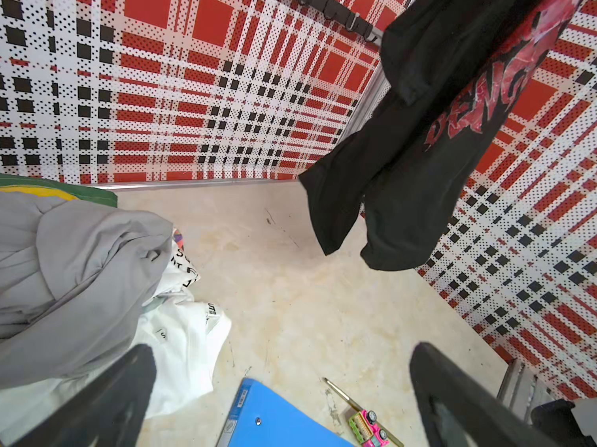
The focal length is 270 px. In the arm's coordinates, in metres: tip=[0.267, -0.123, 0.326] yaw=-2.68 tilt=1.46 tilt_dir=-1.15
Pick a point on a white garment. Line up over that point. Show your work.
White garment: at (186, 327)
Where the gripper would land: below the picture
Error right in the picture ≈ -0.042 m
Error up in the picture ≈ 0.166 m
Picture right, in the arm's axes = (cos(yaw), sin(yaw)) = (cos(-2.68), sin(-2.68)) = (-0.895, -0.445)
Picture up, in the arm's axes = (-sin(yaw), cos(yaw)) = (0.445, -0.895)
Move = error right × picture right + error up × picture up = -0.042 × (-0.895, -0.445) + 0.166 × (0.445, -0.895) = (0.111, -0.130) m
New position = tip + move = (0.267, -0.123) + (0.111, -0.130) = (0.378, -0.253) m
Distance to move = √(0.111² + (-0.130)²) = 0.171 m
Lined up to begin with (within 0.02 m)? 0.171 ≥ 0.02, so no
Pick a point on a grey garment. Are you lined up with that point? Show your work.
Grey garment: at (33, 275)
Where the gripper would land: below the picture
Error right in the picture ≈ -0.203 m
Error up in the picture ≈ 0.148 m
Picture right, in the arm's axes = (cos(yaw), sin(yaw)) = (cos(-2.68), sin(-2.68)) = (-0.895, -0.445)
Picture up, in the arm's axes = (-sin(yaw), cos(yaw)) = (0.445, -0.895)
Move = error right × picture right + error up × picture up = -0.203 × (-0.895, -0.445) + 0.148 × (0.445, -0.895) = (0.248, -0.042) m
New position = tip + move = (0.267, -0.123) + (0.248, -0.042) = (0.515, -0.165) m
Distance to move = √(0.248² + (-0.042)²) = 0.252 m
Lined up (within 0.02 m)? 0.252 ≥ 0.02, so no
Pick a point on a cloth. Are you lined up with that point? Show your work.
Cloth: at (412, 173)
Where the gripper would land: below the picture
Error right in the picture ≈ 0.179 m
Error up in the picture ≈ 0.253 m
Picture right, in the arm's axes = (cos(yaw), sin(yaw)) = (cos(-2.68), sin(-2.68)) = (-0.895, -0.445)
Picture up, in the arm's axes = (-sin(yaw), cos(yaw)) = (0.445, -0.895)
Move = error right × picture right + error up × picture up = 0.179 × (-0.895, -0.445) + 0.253 × (0.445, -0.895) = (-0.048, -0.306) m
New position = tip + move = (0.267, -0.123) + (-0.048, -0.306) = (0.219, -0.429) m
Distance to move = √((-0.048)² + (-0.306)²) = 0.310 m
Lined up (within 0.02 m)? 0.310 ≥ 0.02, so no
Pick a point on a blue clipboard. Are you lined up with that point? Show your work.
Blue clipboard: at (283, 426)
Where the gripper would land: below the picture
Error right in the picture ≈ 0.113 m
Error up in the picture ≈ 0.095 m
Picture right, in the arm's axes = (cos(yaw), sin(yaw)) = (cos(-2.68), sin(-2.68)) = (-0.895, -0.445)
Picture up, in the arm's axes = (-sin(yaw), cos(yaw)) = (0.445, -0.895)
Move = error right × picture right + error up × picture up = 0.113 × (-0.895, -0.445) + 0.095 × (0.445, -0.895) = (-0.059, -0.135) m
New position = tip + move = (0.267, -0.123) + (-0.059, -0.135) = (0.208, -0.258) m
Distance to move = √((-0.059)² + (-0.135)²) = 0.147 m
Lined up (within 0.02 m)? 0.147 ≥ 0.02, so no
